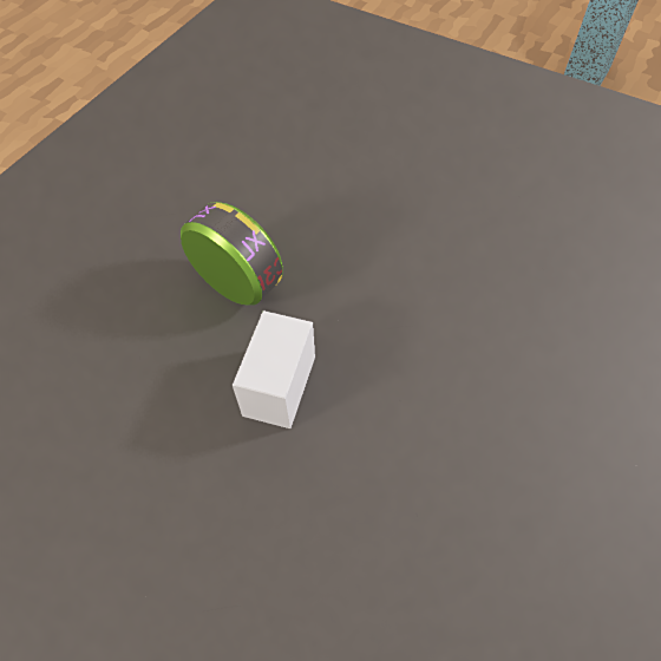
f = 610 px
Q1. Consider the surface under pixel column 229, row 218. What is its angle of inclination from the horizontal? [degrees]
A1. 4

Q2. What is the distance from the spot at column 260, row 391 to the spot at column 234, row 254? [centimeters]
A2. 10.7

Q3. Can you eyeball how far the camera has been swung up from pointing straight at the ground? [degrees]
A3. 32

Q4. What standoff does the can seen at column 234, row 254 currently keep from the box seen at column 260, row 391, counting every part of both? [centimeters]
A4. 2.5

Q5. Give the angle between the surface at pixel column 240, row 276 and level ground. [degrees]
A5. 89

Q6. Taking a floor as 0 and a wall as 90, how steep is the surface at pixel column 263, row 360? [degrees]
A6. 0

